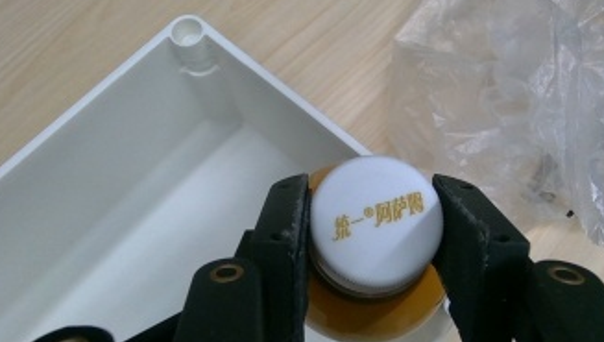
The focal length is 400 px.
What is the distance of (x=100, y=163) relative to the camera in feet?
0.76

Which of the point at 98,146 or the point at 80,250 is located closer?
the point at 98,146

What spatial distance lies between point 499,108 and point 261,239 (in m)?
0.20

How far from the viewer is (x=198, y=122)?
274mm

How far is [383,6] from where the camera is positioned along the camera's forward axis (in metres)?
0.30

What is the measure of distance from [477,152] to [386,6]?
0.15m

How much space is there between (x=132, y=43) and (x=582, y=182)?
0.31m

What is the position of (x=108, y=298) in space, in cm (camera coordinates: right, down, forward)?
(-11.6, 7.7, 24.7)

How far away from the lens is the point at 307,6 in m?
0.31

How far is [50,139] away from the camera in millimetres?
197

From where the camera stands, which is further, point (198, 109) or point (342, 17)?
point (342, 17)

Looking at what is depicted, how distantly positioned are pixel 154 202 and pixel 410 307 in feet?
0.68

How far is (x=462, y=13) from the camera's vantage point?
0.28 m

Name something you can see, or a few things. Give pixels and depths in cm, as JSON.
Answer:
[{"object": "white cap", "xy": [374, 222], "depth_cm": 8.7}]

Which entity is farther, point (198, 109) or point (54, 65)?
point (54, 65)

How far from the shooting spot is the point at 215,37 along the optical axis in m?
0.21

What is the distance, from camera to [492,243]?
0.07m

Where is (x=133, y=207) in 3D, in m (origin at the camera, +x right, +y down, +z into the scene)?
(-0.106, 0.024, 0.263)
